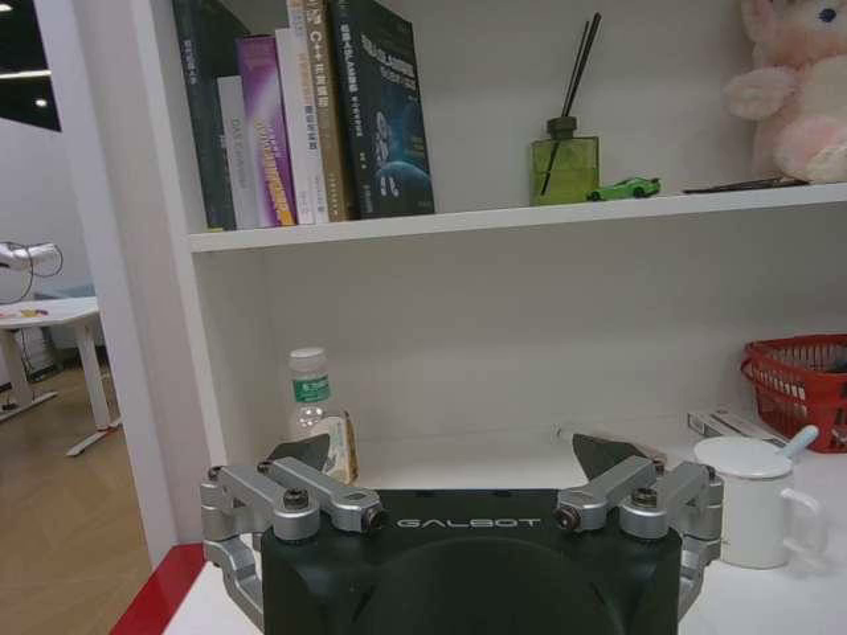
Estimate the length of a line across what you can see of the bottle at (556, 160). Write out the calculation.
True size: about 8.9 cm
Edges: (532, 160), (598, 160)
Size in pixels = 598 - 532 = 66 px
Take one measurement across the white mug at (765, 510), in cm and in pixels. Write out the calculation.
True size: about 11.5 cm
Edges: (748, 440), (780, 566)
Size in pixels = sqrt((780 - 748)^2 + (566 - 440)^2) = 130 px
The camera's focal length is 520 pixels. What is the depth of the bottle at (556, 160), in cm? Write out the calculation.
Distance from the camera = focal length * true size / size in pixels = 520 * 8.9 / 66 = 70.1 cm
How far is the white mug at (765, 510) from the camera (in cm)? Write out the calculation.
Distance from the camera = focal length * true size / size in pixels = 520 * 11.5 / 130 = 46.0 cm
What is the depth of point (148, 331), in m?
0.797
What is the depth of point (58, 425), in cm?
326.8
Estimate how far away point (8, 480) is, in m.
2.544
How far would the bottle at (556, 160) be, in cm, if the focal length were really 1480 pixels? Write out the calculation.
Distance from the camera = focal length * true size / size in pixels = 1480 * 8.9 / 66 = 199.6 cm
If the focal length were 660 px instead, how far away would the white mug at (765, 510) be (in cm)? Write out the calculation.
Distance from the camera = focal length * true size / size in pixels = 660 * 11.5 / 130 = 58.4 cm
